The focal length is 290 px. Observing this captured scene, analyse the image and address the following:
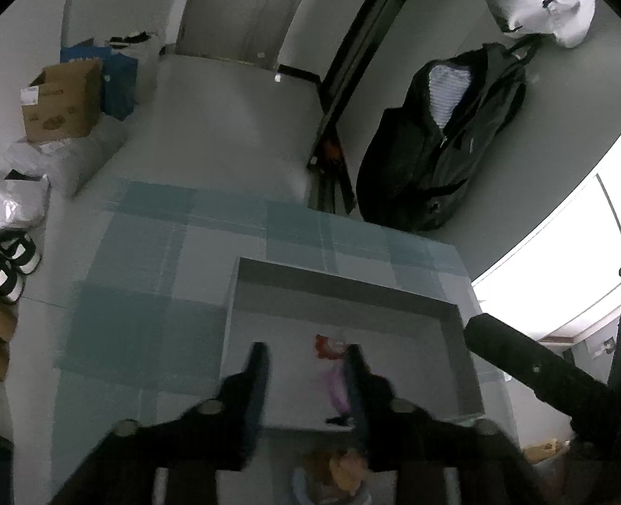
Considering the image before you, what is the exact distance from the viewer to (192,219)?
0.242 meters

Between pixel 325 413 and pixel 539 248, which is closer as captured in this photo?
pixel 325 413

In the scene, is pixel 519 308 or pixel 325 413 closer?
pixel 325 413

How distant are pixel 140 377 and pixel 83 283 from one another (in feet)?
0.280

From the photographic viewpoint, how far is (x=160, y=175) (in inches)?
32.59

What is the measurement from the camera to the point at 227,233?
248mm

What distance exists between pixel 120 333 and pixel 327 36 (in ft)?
7.707

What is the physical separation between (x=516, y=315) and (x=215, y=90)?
171.0 cm

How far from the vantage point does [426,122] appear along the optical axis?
1.329 ft

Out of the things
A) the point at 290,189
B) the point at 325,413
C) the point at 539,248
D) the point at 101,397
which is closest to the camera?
the point at 101,397

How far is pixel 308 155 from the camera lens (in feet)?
4.002

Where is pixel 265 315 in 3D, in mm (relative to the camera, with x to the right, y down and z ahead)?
(-33, 47, 207)

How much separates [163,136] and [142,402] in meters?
1.103

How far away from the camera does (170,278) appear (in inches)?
7.80

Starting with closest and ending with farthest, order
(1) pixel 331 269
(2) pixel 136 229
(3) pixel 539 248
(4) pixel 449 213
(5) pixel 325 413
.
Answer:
(5) pixel 325 413 < (2) pixel 136 229 < (1) pixel 331 269 < (3) pixel 539 248 < (4) pixel 449 213

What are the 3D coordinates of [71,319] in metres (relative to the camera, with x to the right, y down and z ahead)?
(-0.166, 0.041, 0.143)

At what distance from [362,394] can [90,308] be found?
186 mm

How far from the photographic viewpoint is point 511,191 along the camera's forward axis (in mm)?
404

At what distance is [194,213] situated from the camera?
246 millimetres

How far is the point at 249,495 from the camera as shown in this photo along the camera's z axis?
0.123m

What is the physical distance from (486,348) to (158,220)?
25.4 cm

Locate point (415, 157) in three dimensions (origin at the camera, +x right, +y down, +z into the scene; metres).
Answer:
(0.186, -0.173, 0.469)

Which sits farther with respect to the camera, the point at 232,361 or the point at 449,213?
the point at 449,213
